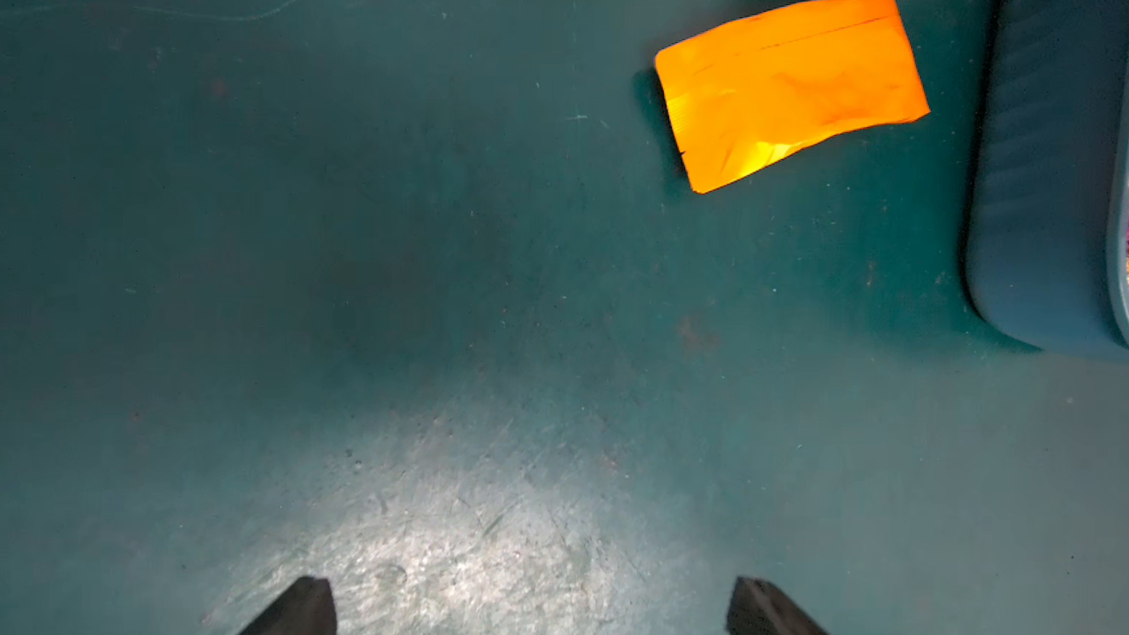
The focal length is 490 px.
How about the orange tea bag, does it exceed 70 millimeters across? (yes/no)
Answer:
no
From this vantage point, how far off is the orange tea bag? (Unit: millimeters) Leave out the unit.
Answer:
198
